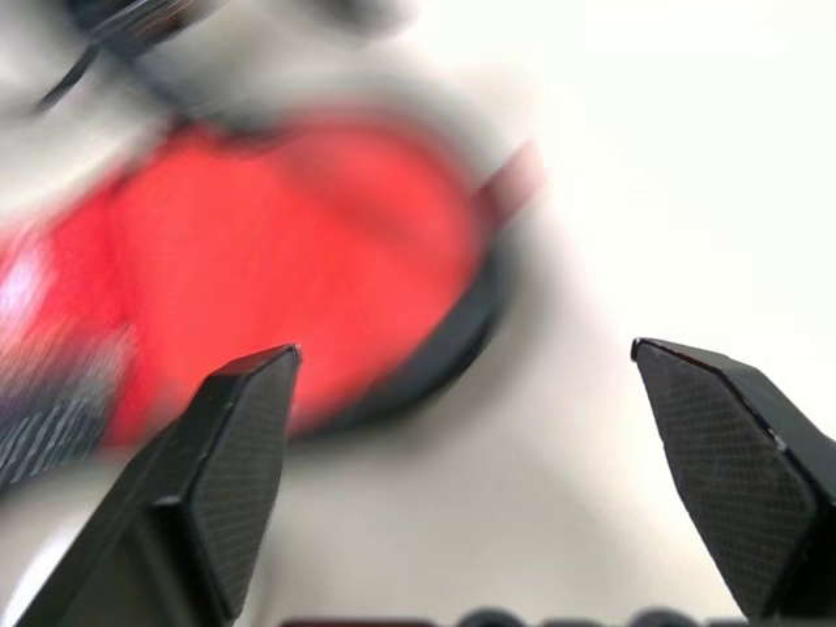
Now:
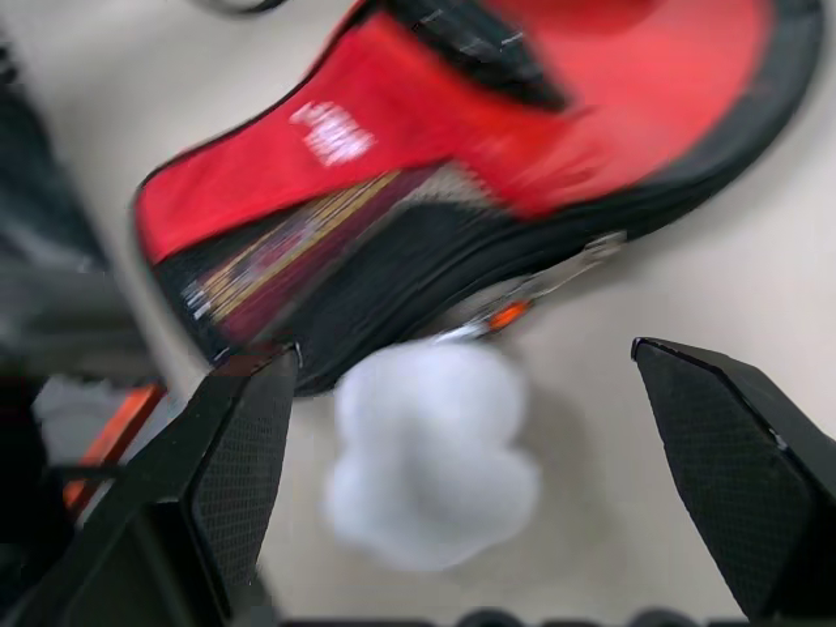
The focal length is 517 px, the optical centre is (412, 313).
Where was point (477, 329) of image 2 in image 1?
hidden
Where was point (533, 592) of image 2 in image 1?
out of view
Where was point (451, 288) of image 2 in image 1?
hidden
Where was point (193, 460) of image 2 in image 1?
on the gripper
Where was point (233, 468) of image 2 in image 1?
on the gripper
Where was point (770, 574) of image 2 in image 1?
on the gripper
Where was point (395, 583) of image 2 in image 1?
out of view
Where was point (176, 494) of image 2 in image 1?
on the gripper
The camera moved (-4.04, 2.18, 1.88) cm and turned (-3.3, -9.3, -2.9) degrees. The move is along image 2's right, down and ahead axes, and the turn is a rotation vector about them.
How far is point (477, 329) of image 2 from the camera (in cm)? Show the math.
Match in image 1: hidden, so can't triangulate
Depth by eye ≈ 17.1 cm
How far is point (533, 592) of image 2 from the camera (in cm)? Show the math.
Match in image 1: out of view, so can't triangulate
Depth by eye ≈ 13.7 cm
